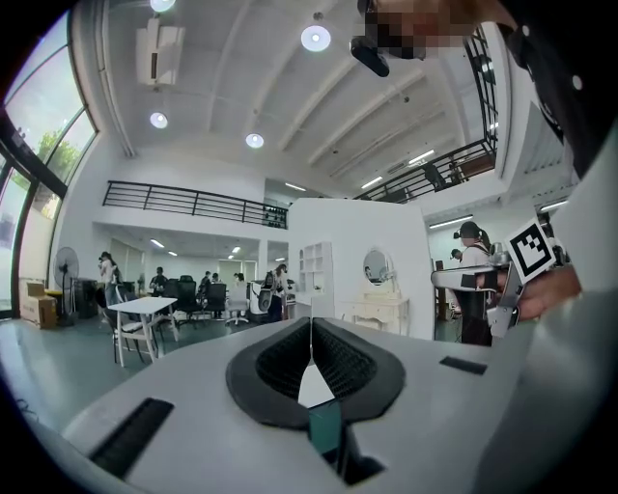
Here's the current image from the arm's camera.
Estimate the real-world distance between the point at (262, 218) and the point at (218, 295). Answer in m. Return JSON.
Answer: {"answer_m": 2.84}
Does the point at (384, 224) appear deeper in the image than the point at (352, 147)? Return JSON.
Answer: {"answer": false}
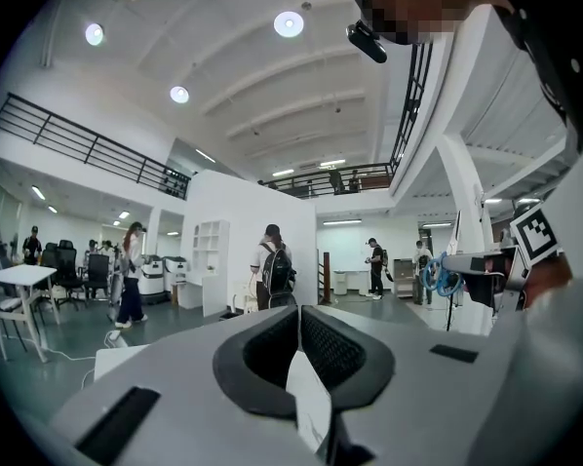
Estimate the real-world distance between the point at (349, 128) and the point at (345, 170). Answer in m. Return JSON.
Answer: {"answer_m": 2.72}
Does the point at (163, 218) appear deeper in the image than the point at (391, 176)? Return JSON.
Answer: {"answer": true}
